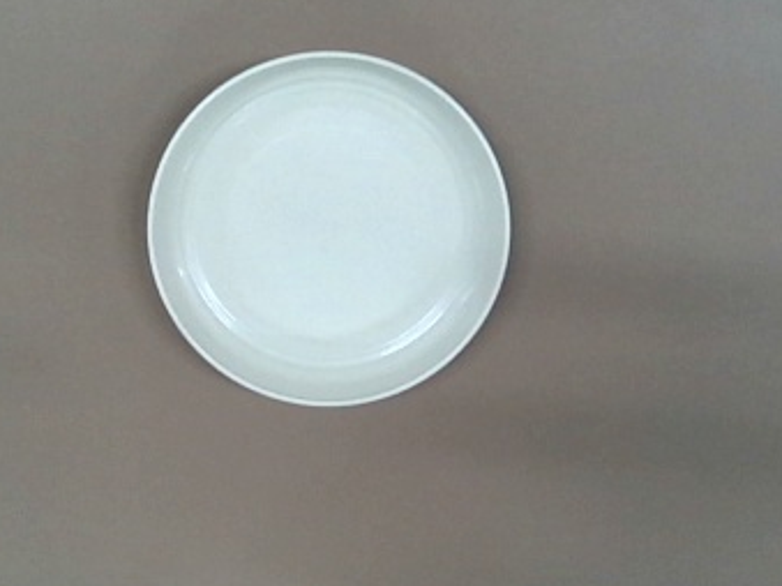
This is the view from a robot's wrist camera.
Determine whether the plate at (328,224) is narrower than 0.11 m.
No
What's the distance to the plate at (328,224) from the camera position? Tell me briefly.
The plate at (328,224) is at a depth of 0.508 m.
